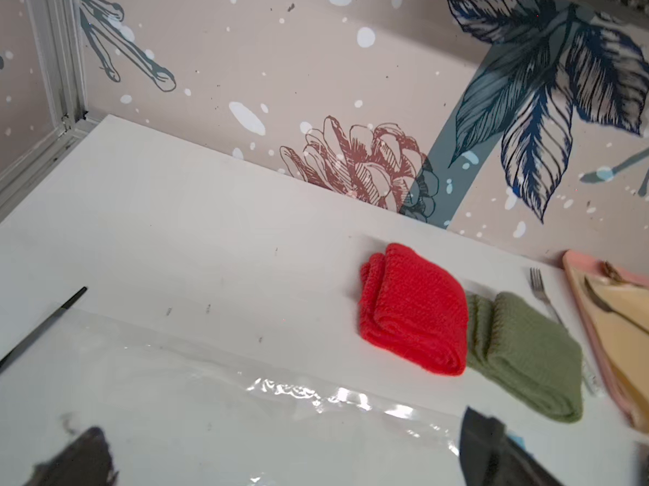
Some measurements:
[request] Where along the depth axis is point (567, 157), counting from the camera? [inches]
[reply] 22.6 inches.
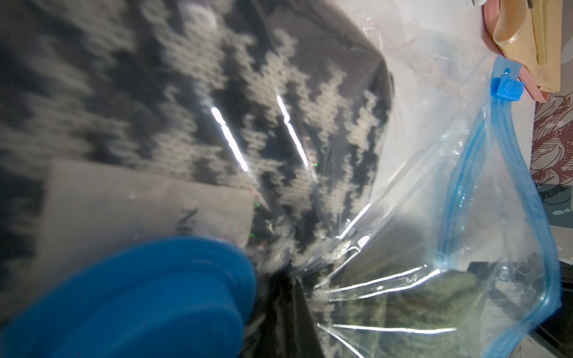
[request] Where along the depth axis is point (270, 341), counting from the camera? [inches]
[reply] 2.5 inches.
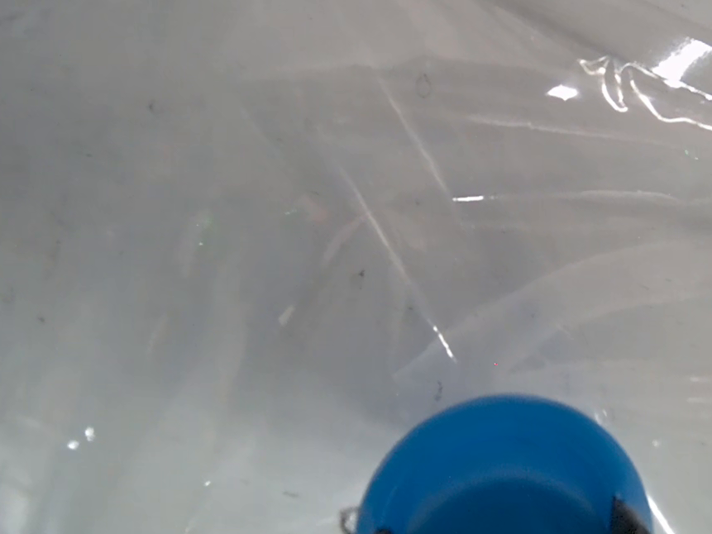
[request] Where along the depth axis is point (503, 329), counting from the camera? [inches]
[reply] 5.5 inches.
